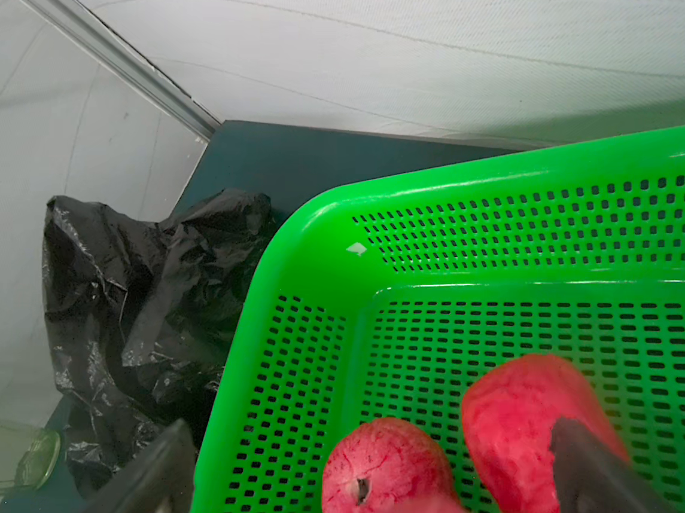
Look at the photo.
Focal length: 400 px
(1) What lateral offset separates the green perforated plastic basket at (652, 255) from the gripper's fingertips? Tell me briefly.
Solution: Roughly 16.9 centimetres right for the green perforated plastic basket.
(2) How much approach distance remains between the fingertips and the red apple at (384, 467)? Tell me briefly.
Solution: Approximately 7.1 centimetres.
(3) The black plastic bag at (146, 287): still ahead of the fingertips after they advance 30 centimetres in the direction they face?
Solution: No
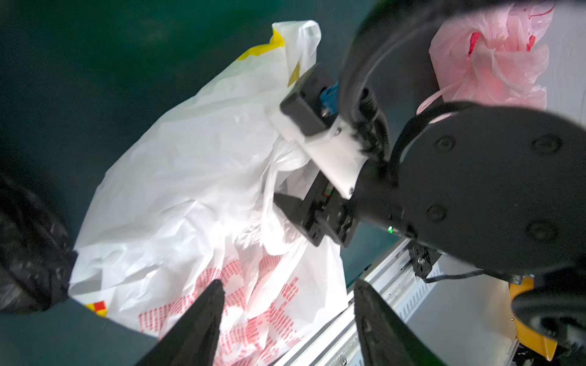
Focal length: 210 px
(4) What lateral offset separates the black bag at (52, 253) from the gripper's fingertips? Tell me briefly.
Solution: Roughly 18.0 centimetres left for the black bag.
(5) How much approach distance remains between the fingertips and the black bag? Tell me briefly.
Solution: Approximately 5.1 centimetres.
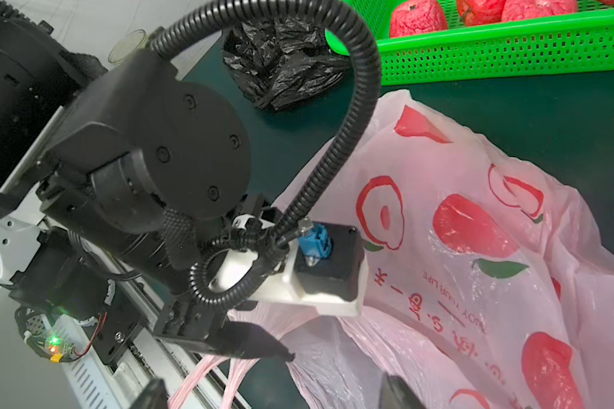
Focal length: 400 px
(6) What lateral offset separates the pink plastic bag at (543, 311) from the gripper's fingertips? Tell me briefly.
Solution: Roughly 16.2 centimetres right for the pink plastic bag at (543, 311).
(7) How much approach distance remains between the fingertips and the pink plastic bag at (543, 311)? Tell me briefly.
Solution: Approximately 10.8 centimetres.
